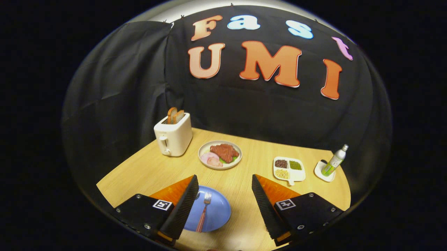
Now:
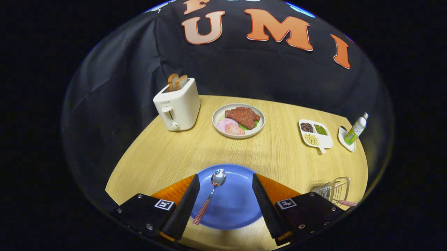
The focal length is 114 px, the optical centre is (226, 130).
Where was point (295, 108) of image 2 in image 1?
[275, 146]
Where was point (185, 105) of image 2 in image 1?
[178, 137]
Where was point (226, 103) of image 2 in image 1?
[213, 138]
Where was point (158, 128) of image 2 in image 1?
[153, 150]
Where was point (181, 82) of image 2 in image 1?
[177, 117]
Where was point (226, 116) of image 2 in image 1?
[210, 150]
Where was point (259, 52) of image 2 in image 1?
[249, 93]
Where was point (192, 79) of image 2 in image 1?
[188, 114]
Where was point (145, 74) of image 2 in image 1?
[150, 98]
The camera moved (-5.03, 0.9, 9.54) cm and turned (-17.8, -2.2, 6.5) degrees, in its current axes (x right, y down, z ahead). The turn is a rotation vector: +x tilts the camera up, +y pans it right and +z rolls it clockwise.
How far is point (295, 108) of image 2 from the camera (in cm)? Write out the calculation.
Match in image 1: (275, 146)
Lens distortion: too large to triangulate
Estimated depth ≈ 52.0 cm
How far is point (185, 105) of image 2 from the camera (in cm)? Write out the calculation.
Match in image 1: (178, 137)
Lens distortion: too large to triangulate
Estimated depth ≈ 35.4 cm
